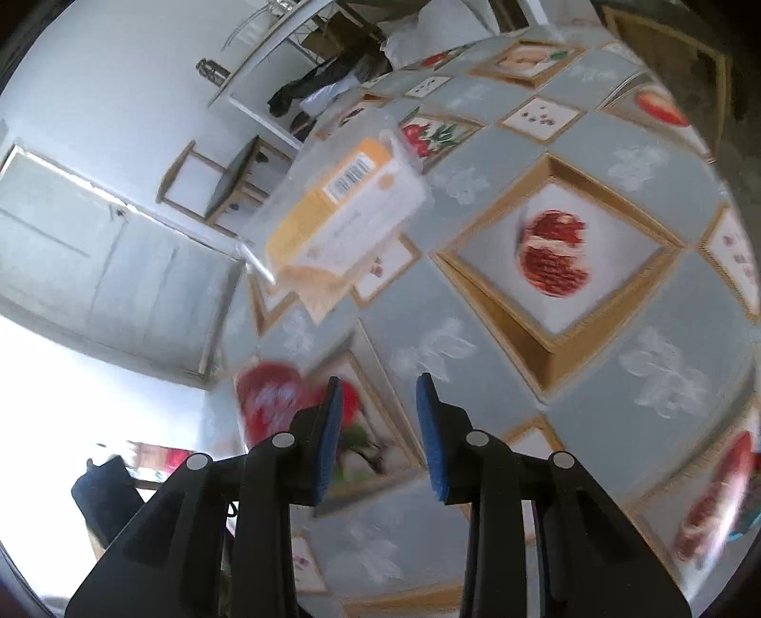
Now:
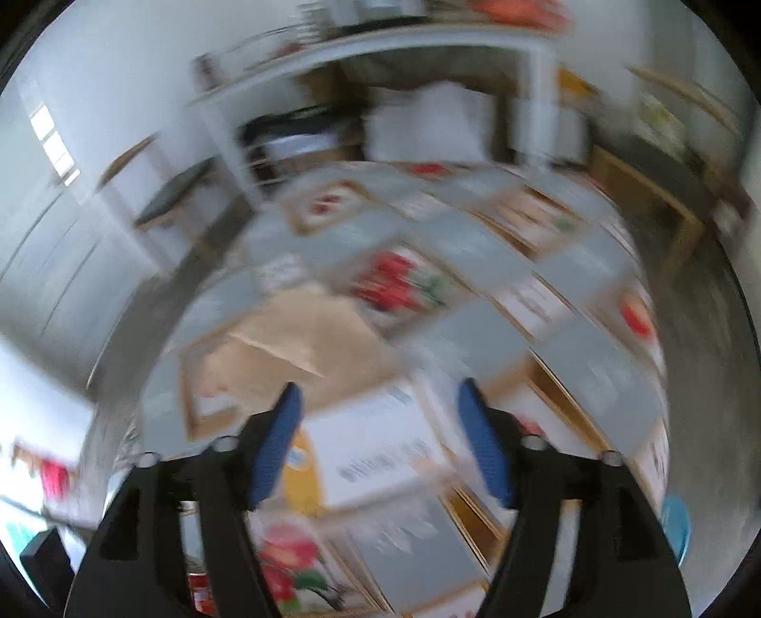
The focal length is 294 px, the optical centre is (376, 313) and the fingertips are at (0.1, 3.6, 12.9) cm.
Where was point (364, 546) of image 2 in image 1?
[402, 382]
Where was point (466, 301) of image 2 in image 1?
[475, 133]
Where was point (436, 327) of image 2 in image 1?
[450, 160]
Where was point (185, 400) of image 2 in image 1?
[255, 306]
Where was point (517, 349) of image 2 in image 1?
[532, 154]
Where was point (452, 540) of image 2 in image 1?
[494, 360]
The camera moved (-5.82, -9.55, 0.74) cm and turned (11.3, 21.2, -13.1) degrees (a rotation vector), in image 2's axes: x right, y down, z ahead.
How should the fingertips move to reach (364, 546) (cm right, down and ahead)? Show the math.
Same point in image 1: (402, 382)
Lens distortion: too large to triangulate
Depth by eye ≈ 16.7 cm
Right of the camera ≈ -0.9 cm
Down from the camera ≈ 17.4 cm
From the fingertips = (right, down, depth) − fingertips = (-0.9, 17.4, 16.7) − (0.1, 3.6, 12.9) = (-1.0, 13.8, 3.8) cm
Between the fingers? no
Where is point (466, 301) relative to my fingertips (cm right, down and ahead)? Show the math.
Same point in image 1: (475, 133)
Lens distortion: too large to triangulate
Depth by eye ≈ 27.9 cm
Right of the camera ≈ 8.9 cm
Down from the camera ≈ -1.2 cm
From the fingertips = (right, down, depth) − fingertips = (8.9, -1.2, 27.9) − (0.1, 3.6, 12.9) = (8.8, -4.8, 15.0) cm
Between the fingers? no
